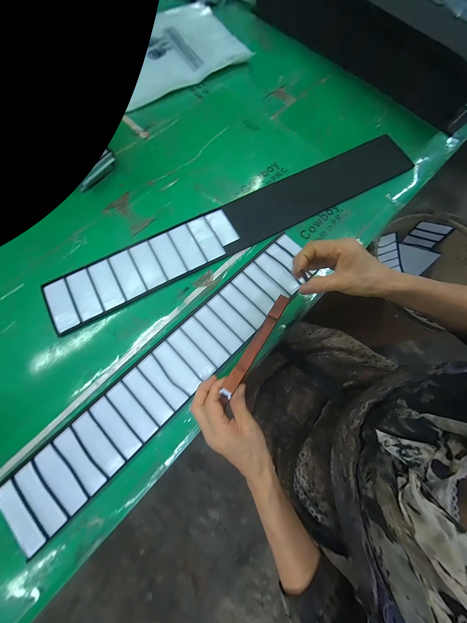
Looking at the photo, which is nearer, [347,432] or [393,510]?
[393,510]

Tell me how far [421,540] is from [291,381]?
270mm

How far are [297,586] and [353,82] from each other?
0.909 metres

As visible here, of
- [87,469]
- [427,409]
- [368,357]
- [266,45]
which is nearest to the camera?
[427,409]

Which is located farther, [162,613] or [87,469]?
[162,613]

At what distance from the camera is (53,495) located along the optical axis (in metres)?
0.270

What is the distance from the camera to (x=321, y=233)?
395 millimetres

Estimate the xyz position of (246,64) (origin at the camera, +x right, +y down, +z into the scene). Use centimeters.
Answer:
(3.1, -59.4, 50.6)

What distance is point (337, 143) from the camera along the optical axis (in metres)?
0.461

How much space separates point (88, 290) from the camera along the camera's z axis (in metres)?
0.349

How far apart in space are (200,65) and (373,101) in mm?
418

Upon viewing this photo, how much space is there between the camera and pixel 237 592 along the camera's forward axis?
0.783m

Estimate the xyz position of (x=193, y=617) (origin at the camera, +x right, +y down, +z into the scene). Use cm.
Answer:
(-14.4, 110.3, 75.7)

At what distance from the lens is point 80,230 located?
0.385m

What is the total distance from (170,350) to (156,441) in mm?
125

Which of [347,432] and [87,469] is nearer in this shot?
[347,432]

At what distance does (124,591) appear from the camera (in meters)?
0.769

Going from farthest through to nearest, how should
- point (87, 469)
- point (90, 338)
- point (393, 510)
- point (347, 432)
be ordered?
point (90, 338)
point (87, 469)
point (347, 432)
point (393, 510)

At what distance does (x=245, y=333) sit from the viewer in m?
0.339

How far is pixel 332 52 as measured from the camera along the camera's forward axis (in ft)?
1.825

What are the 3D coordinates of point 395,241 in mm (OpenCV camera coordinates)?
(575, -250, 747)

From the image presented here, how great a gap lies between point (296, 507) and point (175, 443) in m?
0.212

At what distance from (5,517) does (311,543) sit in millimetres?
375
